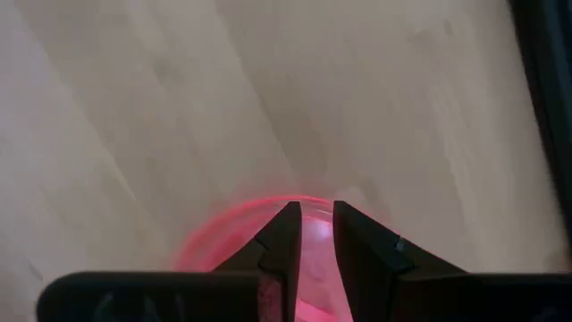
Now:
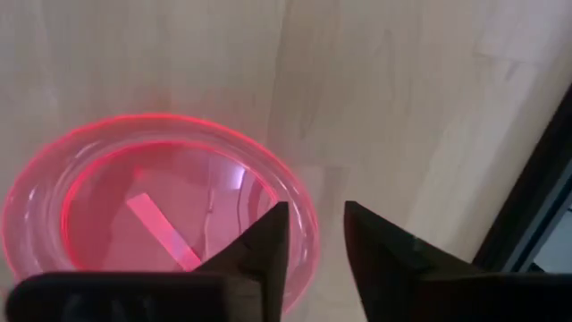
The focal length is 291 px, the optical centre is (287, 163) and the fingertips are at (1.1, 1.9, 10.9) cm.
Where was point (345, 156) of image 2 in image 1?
[366, 171]
